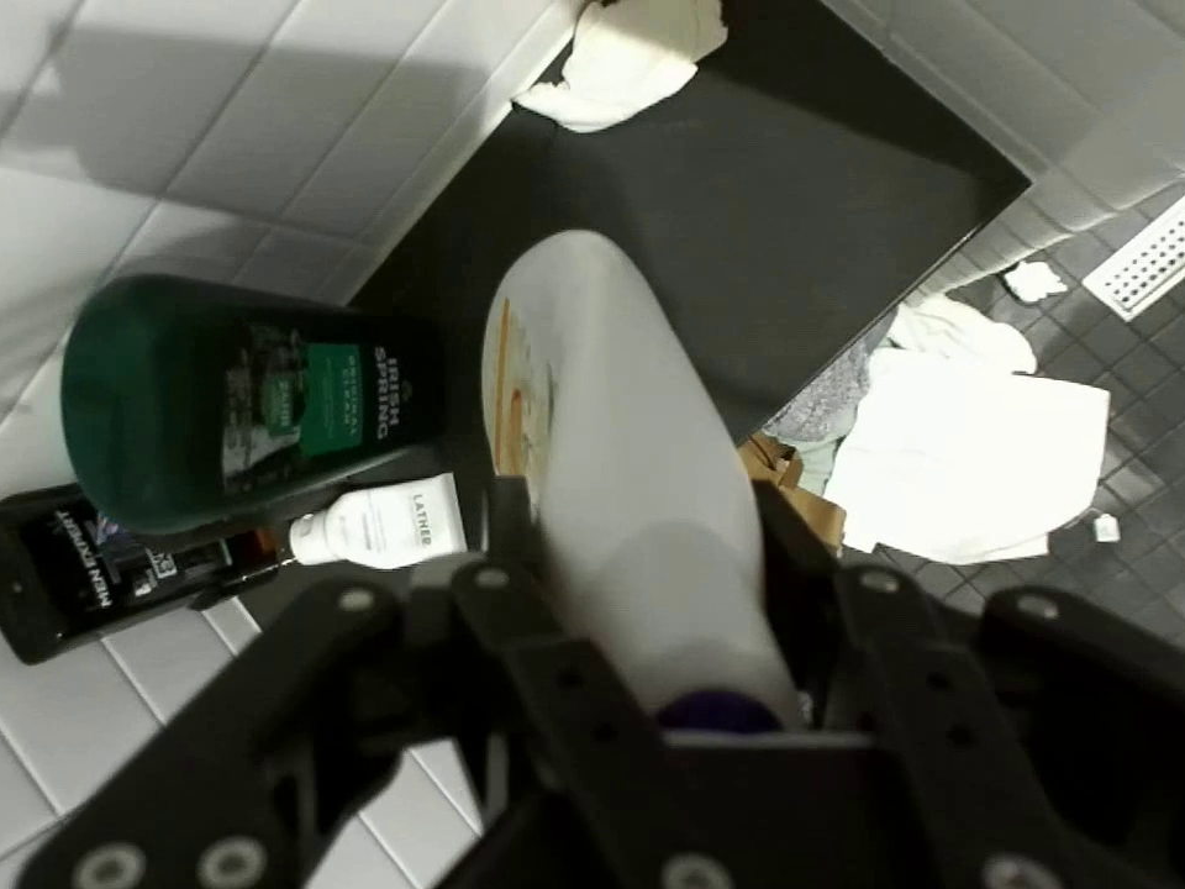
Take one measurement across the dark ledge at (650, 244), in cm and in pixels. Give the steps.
Actual size ≈ 19.4 cm
Edge pixels: (533, 114), (791, 400)
Size in pixels = sqrt((791 - 533)^2 + (400 - 114)^2) = 385 px
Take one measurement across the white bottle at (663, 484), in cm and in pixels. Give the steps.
Actual size ≈ 3.7 cm
Edge pixels: (542, 535), (736, 455)
Size in pixels = sqrt((736 - 542)^2 + (535 - 455)^2) = 210 px
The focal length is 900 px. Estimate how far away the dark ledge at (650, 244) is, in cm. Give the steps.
Depth = focal length * actual size / size in pixels = 900 * 19.4 / 385 = 45.4 cm
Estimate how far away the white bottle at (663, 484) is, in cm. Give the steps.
Depth = focal length * actual size / size in pixels = 900 * 3.7 / 210 = 15.9 cm
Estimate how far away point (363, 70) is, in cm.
36.8
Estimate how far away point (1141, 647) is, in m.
0.111
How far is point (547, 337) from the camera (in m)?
0.186
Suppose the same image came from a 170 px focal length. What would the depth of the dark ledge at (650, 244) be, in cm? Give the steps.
Depth = focal length * actual size / size in pixels = 170 * 19.4 / 385 = 8.6 cm
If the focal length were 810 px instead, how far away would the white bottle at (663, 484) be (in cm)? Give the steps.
Depth = focal length * actual size / size in pixels = 810 * 3.7 / 210 = 14.3 cm
